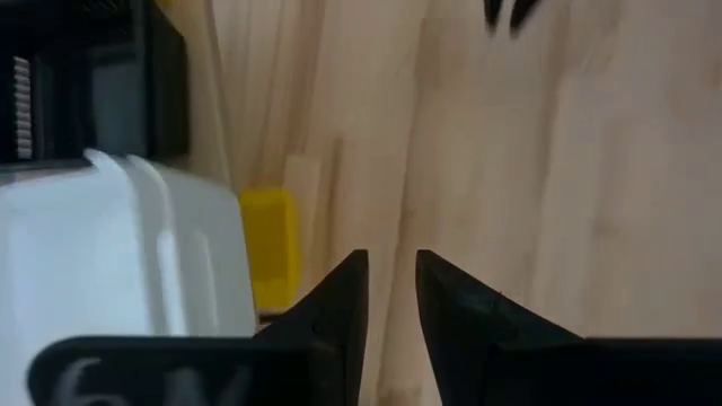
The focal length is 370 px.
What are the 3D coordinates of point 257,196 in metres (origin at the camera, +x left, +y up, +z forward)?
(0.119, 0.011, 0.413)

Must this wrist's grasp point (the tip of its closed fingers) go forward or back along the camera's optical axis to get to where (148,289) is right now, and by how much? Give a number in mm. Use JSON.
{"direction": "forward", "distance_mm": 70}

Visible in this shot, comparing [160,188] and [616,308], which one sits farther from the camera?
[616,308]

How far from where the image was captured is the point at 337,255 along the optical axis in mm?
400

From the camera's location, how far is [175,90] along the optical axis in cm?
23.9

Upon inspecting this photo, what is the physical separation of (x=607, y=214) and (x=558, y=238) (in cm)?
5.1

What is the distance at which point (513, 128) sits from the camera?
37.1cm

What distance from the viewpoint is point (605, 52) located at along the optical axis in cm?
35.6

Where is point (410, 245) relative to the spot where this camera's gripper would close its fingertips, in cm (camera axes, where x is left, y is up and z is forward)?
(-4.0, -2.2, 27.9)

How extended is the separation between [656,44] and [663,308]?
25.6cm

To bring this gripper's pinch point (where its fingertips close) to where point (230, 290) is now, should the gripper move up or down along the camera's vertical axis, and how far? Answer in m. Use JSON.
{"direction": "down", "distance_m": 0.034}

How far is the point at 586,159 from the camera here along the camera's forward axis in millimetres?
360

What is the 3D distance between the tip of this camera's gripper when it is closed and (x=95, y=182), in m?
0.165

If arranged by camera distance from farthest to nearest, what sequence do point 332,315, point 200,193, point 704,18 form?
1. point 704,18
2. point 200,193
3. point 332,315

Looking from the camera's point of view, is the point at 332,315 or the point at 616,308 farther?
the point at 616,308

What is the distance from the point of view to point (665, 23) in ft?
1.141

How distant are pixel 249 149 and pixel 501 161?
274 mm

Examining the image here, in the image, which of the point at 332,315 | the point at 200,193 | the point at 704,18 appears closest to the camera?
the point at 332,315

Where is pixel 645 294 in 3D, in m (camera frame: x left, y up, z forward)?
(-0.276, -0.086, 0.353)

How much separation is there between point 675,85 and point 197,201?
434 millimetres

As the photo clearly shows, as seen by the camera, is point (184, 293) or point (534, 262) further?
point (534, 262)

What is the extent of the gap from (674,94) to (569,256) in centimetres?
18.4

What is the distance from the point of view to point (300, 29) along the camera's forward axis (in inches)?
15.93

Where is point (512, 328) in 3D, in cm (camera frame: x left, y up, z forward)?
(-2.5, -2.1, 6.2)

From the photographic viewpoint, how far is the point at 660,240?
35.1cm

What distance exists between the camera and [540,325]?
0.063m

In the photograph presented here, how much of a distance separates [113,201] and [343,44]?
297 millimetres
